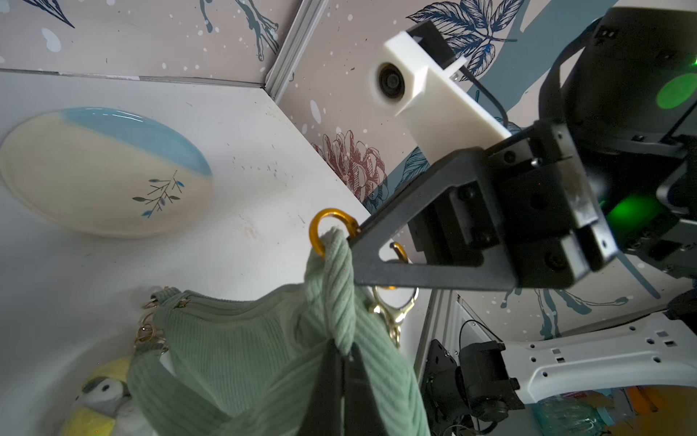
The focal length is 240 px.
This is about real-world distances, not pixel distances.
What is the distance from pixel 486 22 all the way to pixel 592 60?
0.474 metres

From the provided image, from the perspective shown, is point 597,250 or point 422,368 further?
point 422,368

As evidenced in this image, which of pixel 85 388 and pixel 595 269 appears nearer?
pixel 595 269

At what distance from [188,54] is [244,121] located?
174 mm

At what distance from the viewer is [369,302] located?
0.104 metres

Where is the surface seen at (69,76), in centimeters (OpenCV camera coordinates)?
(-42.5, -19.7, 37.7)

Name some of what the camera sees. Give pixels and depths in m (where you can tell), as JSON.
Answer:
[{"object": "orange ring", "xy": [315, 231]}, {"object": "strap", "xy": [334, 287], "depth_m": 0.092}]

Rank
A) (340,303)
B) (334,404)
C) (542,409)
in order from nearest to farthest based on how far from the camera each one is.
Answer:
(334,404) < (340,303) < (542,409)

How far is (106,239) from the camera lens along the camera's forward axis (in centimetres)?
28.3

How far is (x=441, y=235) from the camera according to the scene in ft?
0.449

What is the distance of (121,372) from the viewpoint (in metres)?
0.196

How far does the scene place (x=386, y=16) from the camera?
0.568m

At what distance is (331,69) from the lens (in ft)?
2.192

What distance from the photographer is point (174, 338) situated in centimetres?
21.2

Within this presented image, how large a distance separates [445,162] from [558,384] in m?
0.379

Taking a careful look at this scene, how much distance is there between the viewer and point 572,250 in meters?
0.101

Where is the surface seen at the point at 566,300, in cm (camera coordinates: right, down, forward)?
(53.9, 19.8, 59.1)

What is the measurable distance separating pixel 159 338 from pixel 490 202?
0.947 feet
